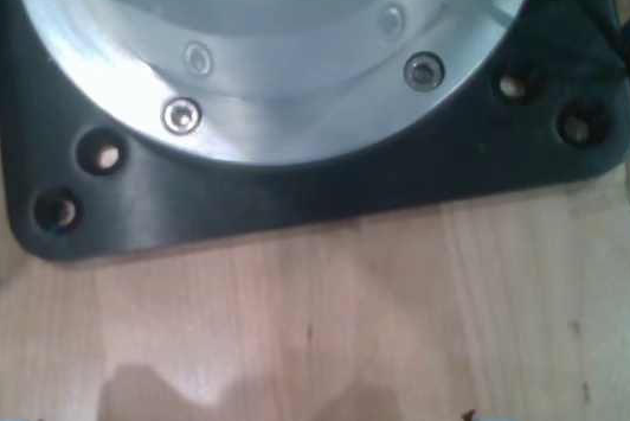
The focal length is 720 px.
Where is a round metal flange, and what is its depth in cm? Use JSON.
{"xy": [294, 49], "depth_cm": 10.9}
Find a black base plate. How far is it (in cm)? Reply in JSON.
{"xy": [483, 144], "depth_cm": 16.1}
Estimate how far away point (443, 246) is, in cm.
16.7
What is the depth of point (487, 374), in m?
0.164
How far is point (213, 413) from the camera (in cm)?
16.9
